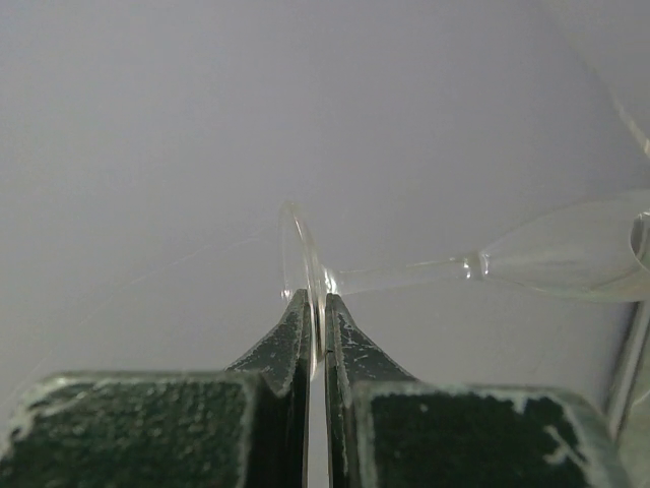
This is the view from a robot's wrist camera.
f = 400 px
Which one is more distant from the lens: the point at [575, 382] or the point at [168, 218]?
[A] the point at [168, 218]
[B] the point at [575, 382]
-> [B] the point at [575, 382]
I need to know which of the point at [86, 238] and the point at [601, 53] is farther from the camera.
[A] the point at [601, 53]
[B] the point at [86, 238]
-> [A] the point at [601, 53]
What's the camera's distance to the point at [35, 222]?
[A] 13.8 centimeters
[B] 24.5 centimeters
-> [B] 24.5 centimeters
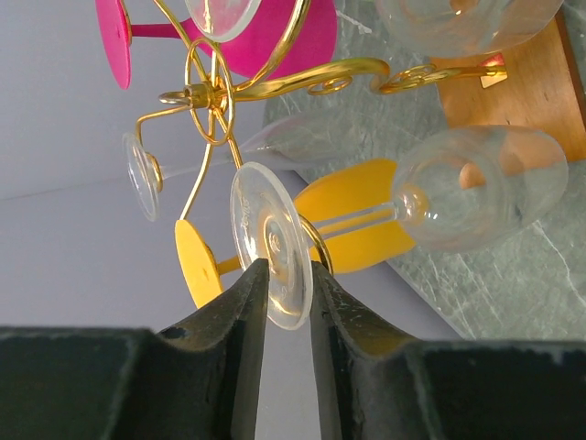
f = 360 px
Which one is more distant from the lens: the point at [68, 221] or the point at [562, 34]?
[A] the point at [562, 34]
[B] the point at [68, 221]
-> [B] the point at [68, 221]
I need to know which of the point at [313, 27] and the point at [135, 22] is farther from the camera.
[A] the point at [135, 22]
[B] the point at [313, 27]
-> [A] the point at [135, 22]
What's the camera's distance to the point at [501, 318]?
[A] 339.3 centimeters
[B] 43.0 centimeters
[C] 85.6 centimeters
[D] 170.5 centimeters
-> [B] 43.0 centimeters
